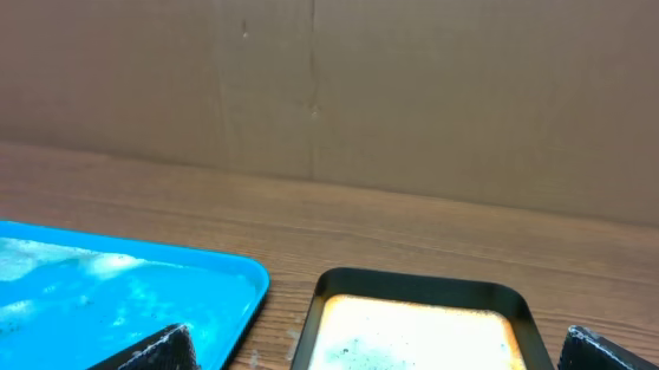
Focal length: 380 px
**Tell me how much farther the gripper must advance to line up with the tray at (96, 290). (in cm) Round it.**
around 22 centimeters

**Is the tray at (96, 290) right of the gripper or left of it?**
left

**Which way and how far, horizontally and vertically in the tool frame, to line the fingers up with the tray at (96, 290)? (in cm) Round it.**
left: 27 centimeters, then down: 15 centimeters

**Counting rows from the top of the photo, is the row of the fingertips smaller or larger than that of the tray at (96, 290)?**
larger

